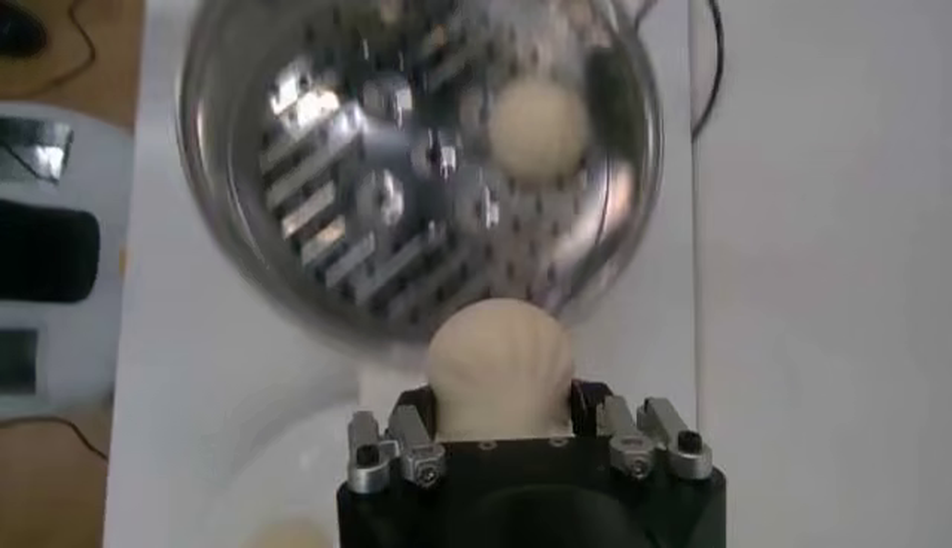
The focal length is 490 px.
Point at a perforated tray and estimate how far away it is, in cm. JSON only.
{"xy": [372, 209], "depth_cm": 35.9}
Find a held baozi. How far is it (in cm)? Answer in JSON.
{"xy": [499, 368], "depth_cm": 22.0}
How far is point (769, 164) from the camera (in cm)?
60.4
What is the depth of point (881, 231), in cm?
62.8
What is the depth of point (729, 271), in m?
0.58
